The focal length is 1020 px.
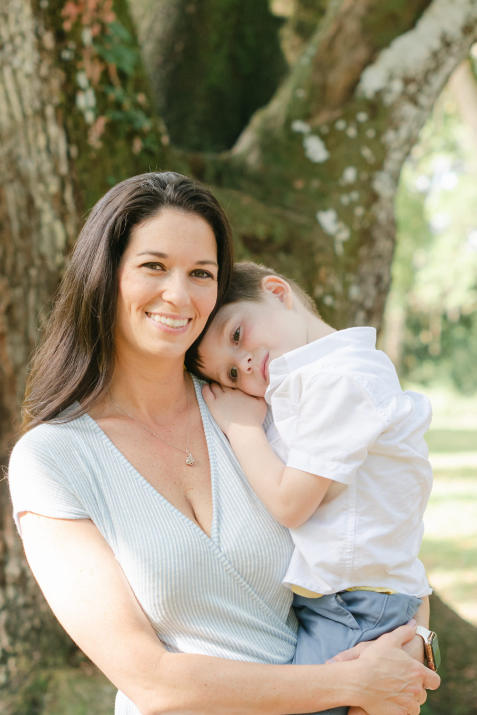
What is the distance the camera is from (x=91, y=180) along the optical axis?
4.00 metres

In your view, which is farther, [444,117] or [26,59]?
[444,117]

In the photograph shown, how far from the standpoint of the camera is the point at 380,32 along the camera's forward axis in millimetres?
4465

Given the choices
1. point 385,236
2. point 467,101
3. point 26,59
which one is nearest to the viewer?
point 26,59

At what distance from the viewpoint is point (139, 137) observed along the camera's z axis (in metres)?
4.16

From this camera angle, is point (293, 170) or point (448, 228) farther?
point (448, 228)

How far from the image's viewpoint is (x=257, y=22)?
17.6 feet

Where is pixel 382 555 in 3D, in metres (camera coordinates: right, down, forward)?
(0.28, 0.38, 1.96)

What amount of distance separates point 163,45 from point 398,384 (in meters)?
3.62

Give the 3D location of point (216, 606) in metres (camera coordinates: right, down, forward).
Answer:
(-0.04, 0.46, 1.86)

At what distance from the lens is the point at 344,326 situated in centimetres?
443

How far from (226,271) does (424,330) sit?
3297 centimetres

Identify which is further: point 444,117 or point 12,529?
point 444,117

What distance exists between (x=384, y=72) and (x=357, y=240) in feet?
2.47

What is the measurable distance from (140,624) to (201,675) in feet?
0.45

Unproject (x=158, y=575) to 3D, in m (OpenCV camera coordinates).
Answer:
(-0.14, 0.39, 1.82)

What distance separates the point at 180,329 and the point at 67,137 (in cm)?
220

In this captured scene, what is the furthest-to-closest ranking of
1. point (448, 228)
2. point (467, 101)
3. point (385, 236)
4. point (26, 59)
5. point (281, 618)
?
point (448, 228) > point (467, 101) > point (385, 236) > point (26, 59) > point (281, 618)

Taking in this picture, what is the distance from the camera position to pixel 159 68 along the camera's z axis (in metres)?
5.22

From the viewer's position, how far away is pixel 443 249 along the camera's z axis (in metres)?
21.0

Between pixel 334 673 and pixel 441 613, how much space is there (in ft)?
11.0

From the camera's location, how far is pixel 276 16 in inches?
213

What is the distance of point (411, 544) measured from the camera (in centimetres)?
204
